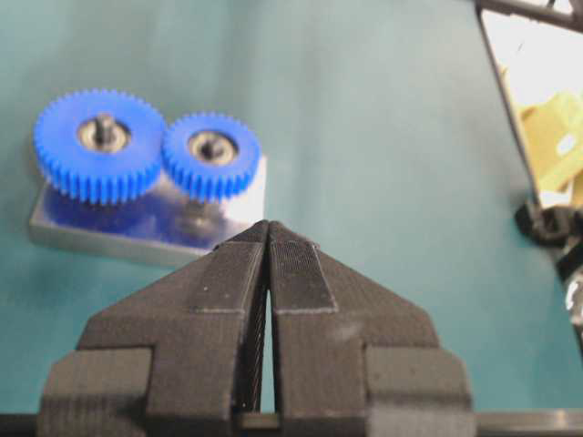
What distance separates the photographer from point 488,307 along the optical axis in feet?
1.502

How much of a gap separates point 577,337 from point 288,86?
1.117ft

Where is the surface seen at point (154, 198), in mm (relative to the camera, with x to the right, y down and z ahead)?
(-90, -11, 411)

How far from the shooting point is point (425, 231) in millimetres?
493

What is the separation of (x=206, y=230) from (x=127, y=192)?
0.066 m

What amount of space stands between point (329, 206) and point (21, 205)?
0.771ft

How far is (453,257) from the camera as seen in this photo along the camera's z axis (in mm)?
482

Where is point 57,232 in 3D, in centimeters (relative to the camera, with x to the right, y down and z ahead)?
(-14.6, 1.2, 37.9)

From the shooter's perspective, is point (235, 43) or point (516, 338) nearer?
point (516, 338)

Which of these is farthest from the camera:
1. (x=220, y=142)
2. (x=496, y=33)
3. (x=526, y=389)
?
(x=496, y=33)

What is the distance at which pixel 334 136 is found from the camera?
541mm

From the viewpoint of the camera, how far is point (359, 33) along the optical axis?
66.7 cm

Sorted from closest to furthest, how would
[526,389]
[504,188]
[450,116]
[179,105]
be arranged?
1. [526,389]
2. [179,105]
3. [504,188]
4. [450,116]

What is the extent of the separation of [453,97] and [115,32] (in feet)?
1.177

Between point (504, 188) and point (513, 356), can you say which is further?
point (504, 188)

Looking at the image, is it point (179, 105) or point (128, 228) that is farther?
point (179, 105)

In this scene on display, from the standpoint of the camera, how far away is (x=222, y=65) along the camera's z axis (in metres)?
0.564

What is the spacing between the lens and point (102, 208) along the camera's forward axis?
394mm

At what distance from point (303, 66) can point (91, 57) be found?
0.686 ft

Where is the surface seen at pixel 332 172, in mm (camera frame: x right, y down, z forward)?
(45, -37, 509)

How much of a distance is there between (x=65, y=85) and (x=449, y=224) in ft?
1.153

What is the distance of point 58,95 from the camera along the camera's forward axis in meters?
0.482

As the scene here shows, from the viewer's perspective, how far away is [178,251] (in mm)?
392
